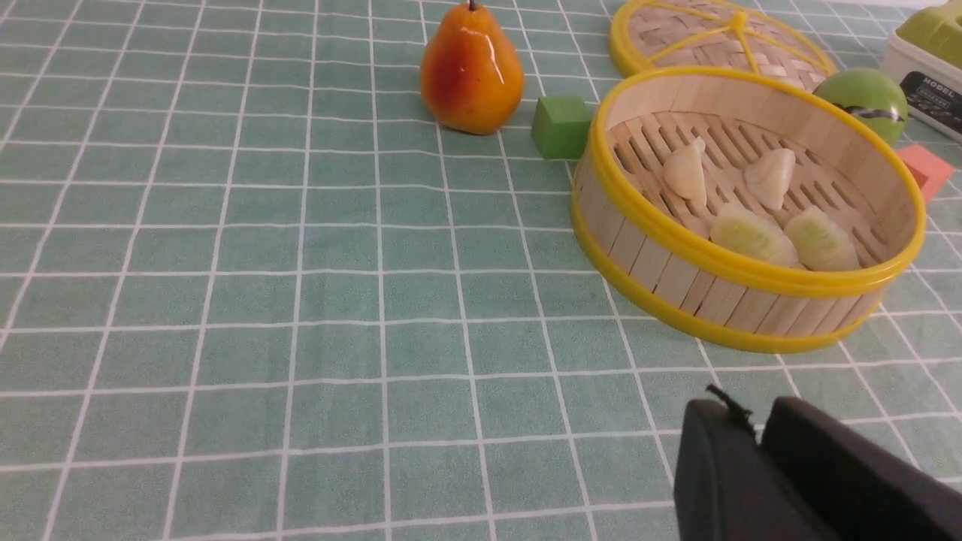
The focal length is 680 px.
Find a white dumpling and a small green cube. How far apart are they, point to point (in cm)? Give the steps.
White dumpling: at (682, 170), depth ~ 45.7 cm
Small green cube: at (562, 115), depth ~ 50.2 cm
Gap in the image plane ~ 8.9 cm
Depth gap = 50.2 - 45.7 = 4.5 cm
Distance = sqrt(gap in the image plane**2 + depth gap**2) = sqrt(8.9**2 + 4.5**2) = 10.0 cm
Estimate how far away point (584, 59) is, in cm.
63.1
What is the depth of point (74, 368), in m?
0.34
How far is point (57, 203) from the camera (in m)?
0.42
